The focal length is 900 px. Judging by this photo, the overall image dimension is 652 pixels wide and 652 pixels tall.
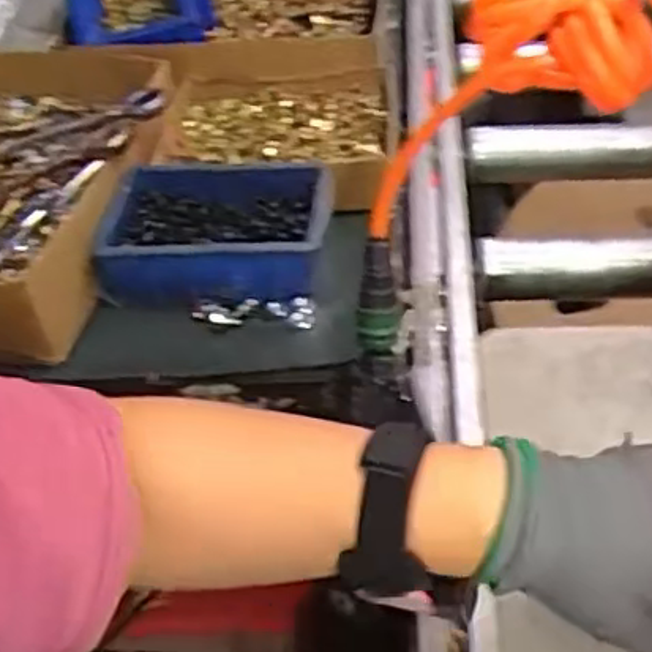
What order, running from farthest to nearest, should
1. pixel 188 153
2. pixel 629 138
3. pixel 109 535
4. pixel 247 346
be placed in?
pixel 629 138 → pixel 188 153 → pixel 247 346 → pixel 109 535

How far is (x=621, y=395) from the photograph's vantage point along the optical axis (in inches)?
21.56

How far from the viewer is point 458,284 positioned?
62.9 cm

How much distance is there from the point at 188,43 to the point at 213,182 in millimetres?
145

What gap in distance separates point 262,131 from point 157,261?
0.17 meters

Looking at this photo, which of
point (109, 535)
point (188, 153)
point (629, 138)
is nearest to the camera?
point (109, 535)

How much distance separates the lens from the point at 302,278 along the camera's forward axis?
553 mm

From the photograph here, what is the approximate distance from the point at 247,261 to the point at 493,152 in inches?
12.11

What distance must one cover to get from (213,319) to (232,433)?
20.9 centimetres

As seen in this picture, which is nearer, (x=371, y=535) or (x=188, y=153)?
(x=371, y=535)

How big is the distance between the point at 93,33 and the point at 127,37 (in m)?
0.03

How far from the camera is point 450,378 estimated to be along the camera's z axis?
0.56m

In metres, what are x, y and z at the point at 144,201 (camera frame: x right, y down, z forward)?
(-0.122, -0.084, 0.610)

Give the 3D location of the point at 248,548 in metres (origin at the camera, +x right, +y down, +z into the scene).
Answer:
(-0.031, 0.089, 0.371)

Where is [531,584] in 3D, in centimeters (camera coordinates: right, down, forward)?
(7.9, 9.9, 34.6)

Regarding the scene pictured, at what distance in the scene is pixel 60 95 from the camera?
0.71m

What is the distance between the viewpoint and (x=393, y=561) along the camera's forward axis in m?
0.36

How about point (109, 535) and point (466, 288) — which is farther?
point (466, 288)

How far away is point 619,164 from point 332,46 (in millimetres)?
274

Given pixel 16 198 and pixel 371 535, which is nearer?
pixel 371 535

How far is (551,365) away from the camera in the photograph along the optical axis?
55.7 centimetres

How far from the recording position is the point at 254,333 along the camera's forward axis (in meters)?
0.58

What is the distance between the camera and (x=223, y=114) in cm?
69.6
